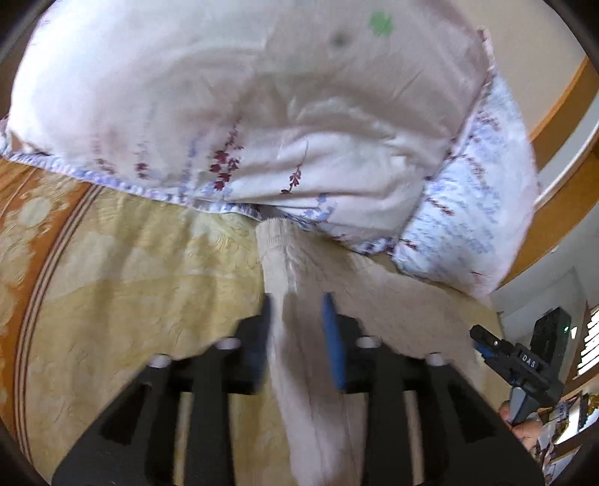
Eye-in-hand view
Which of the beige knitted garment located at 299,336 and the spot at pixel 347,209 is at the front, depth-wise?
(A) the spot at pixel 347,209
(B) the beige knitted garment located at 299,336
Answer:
B
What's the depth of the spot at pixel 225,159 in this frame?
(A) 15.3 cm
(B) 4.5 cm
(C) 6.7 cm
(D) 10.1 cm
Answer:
A
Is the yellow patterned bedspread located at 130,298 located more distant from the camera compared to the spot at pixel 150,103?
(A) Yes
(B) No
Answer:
A
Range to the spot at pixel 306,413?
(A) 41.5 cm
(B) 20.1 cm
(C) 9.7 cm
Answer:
C
